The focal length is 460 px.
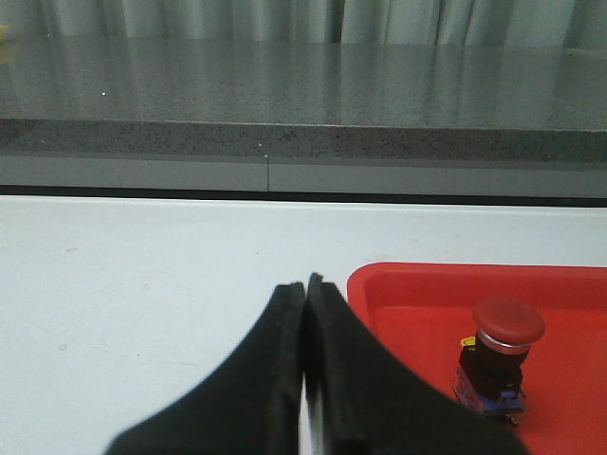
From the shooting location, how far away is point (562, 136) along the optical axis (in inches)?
20.27

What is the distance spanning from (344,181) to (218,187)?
0.156m

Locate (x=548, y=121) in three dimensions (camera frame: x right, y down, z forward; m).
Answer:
(0.282, -0.098, 0.540)

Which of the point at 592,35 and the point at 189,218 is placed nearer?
the point at 189,218

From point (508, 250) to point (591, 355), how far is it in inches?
5.73

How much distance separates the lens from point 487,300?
278mm

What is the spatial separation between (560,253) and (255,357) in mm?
471

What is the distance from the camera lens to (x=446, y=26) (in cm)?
103.9

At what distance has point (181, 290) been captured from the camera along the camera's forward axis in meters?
0.411

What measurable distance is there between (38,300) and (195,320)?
13.9cm

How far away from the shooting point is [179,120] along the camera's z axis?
0.527 metres

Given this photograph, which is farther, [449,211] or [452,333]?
[449,211]

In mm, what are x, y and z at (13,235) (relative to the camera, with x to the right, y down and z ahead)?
(-302, 30, 488)

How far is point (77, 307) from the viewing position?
388 mm

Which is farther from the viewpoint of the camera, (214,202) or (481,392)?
(214,202)

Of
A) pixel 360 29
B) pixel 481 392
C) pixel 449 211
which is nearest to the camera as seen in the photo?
pixel 481 392

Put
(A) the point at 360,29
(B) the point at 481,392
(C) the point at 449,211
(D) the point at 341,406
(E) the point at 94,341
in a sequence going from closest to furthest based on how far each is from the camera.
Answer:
(D) the point at 341,406, (B) the point at 481,392, (E) the point at 94,341, (C) the point at 449,211, (A) the point at 360,29

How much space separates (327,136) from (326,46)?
0.551 meters

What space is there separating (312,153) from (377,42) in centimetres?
65.2

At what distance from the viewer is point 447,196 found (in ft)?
1.882

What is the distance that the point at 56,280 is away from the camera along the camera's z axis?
0.422 metres

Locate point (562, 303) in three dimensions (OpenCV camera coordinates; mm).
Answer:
(213, 80, 386)

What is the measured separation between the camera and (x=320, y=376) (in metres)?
0.085
